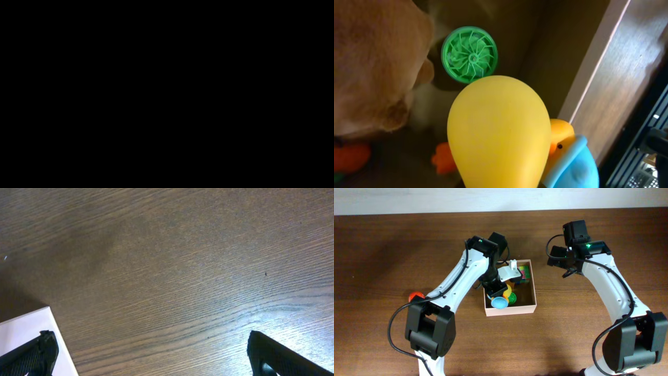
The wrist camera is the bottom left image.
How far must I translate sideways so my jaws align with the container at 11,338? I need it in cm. 17.2 centimetres left.
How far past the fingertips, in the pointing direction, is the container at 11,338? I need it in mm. About 105 millimetres.
